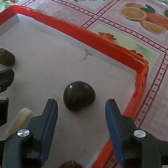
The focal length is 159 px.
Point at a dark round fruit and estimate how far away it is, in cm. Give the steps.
Position in the image: (79, 96)
Opposite edges: (63, 102), (92, 88)
Apparent span = sqrt((92 - 63)^2 + (102 - 88)^2) = 32 px
True span ≈ 2.8 cm
Depth = focal length * true span / apparent span = 159 * 2.8 / 32 = 13.9 cm
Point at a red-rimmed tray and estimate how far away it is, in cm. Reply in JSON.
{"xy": [139, 71], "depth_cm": 14.7}
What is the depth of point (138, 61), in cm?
14.6
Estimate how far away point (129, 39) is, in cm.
20.6
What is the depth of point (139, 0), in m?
0.279
